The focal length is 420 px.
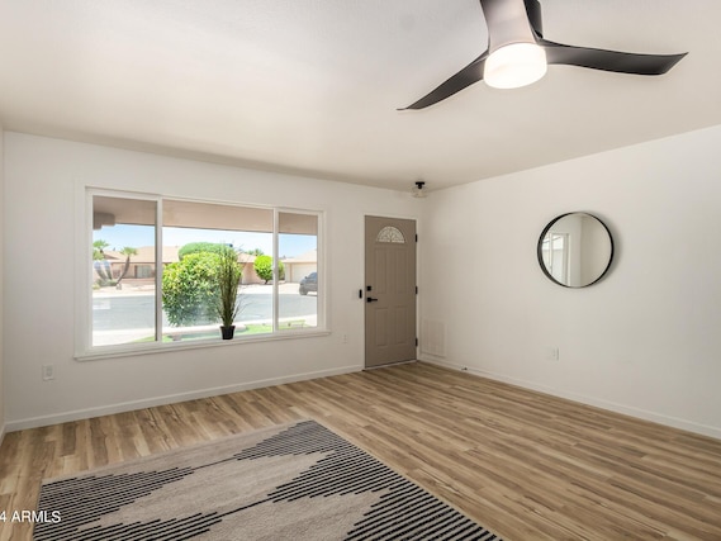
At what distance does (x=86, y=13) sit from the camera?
1917 millimetres

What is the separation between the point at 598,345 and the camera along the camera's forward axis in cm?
398

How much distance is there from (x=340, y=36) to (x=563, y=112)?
1.78 meters

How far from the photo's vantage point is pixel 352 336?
215 inches

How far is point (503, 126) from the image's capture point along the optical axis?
326 cm

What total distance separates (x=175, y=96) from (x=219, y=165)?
5.68ft

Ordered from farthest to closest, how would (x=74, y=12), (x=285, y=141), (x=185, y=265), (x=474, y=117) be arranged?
1. (x=185, y=265)
2. (x=285, y=141)
3. (x=474, y=117)
4. (x=74, y=12)

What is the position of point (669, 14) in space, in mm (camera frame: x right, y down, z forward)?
(1367, -1132, 1823)

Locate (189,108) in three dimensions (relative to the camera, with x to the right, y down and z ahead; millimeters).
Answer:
(-1184, -1128, 3002)

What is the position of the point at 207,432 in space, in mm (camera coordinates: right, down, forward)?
(-1226, 1301, 3464)

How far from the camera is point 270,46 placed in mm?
2153

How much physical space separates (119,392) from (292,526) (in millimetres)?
2618

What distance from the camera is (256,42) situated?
6.96ft

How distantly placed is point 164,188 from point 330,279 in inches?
81.8

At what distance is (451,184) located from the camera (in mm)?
5409

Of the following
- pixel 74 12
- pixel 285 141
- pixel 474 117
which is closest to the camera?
pixel 74 12

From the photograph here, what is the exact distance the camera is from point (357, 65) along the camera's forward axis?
2.34 metres

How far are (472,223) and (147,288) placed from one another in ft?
12.2

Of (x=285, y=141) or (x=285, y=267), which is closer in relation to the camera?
(x=285, y=141)

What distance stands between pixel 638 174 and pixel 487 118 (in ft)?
5.38

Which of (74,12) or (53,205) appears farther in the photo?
(53,205)

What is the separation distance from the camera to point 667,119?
3070mm

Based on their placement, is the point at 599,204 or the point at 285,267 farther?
the point at 285,267
